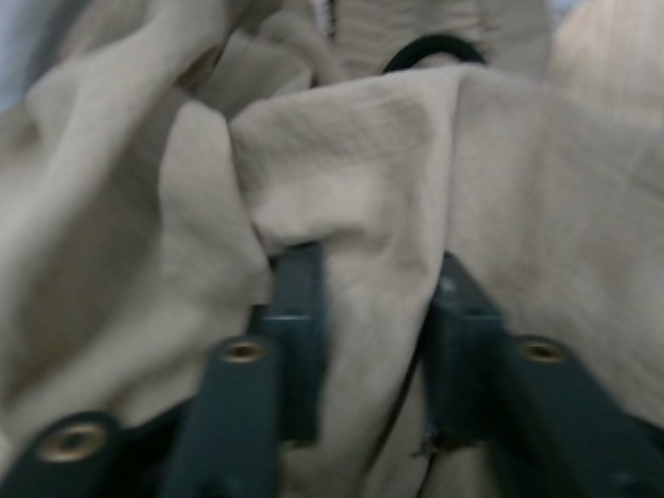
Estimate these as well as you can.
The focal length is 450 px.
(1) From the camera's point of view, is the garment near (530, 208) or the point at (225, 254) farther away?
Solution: the garment near (530, 208)
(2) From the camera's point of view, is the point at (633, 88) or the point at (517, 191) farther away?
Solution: the point at (633, 88)
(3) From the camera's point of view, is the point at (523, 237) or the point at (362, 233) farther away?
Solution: the point at (523, 237)
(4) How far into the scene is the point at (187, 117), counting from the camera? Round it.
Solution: 0.11 metres
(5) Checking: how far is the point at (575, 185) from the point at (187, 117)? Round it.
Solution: 0.10 metres
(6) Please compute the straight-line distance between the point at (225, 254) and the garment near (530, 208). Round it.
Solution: 0.08 metres
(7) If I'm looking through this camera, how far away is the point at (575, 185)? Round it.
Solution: 0.12 metres
